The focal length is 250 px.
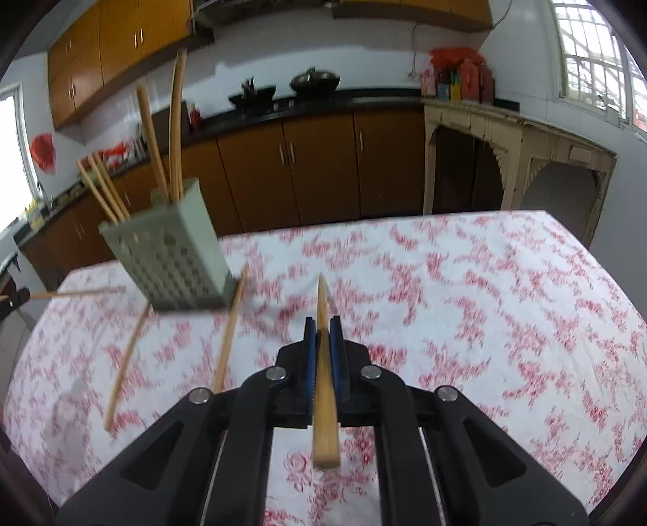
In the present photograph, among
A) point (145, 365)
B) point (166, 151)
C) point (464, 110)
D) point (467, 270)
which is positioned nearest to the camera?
point (145, 365)

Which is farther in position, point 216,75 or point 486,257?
point 216,75

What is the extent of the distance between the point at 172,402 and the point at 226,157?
136.4 cm

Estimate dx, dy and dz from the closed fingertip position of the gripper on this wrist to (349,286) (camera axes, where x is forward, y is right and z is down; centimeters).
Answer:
(16.6, 3.1, -1.0)

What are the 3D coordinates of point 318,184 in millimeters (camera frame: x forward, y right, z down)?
(1414, -24, -467)

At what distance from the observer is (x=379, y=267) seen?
1.030 ft

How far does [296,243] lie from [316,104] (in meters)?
1.241

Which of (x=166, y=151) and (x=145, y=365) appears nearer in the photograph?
(x=145, y=365)

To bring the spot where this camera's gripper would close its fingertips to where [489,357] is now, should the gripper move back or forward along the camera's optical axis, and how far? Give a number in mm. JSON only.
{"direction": "forward", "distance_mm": 60}

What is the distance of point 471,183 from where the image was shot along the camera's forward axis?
141.6 cm

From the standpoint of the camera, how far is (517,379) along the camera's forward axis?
6.34 inches

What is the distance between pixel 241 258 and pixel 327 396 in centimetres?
31.6

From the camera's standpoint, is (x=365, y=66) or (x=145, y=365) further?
(x=365, y=66)

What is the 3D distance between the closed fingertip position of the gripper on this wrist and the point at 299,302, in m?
0.156

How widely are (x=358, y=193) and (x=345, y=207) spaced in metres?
0.124

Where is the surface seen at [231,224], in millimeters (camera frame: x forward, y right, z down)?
(1536, -591, -257)

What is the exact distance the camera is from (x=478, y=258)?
0.992 ft

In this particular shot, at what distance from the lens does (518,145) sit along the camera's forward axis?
1.646 feet

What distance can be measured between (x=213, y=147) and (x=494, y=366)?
1.498 meters

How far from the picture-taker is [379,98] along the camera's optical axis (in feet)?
4.533

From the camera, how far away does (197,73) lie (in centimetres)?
129.7

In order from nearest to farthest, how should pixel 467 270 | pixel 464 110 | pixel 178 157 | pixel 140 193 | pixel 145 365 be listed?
pixel 178 157 → pixel 145 365 → pixel 467 270 → pixel 464 110 → pixel 140 193

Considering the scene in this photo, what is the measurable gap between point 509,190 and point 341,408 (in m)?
0.858

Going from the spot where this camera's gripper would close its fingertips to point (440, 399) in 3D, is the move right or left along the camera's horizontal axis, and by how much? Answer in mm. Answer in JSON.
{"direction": "right", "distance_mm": 36}

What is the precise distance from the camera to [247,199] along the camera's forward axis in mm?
1435

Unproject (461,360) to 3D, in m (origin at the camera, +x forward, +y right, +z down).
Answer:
(0.195, 0.131, 0.091)

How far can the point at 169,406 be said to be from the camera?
0.183m
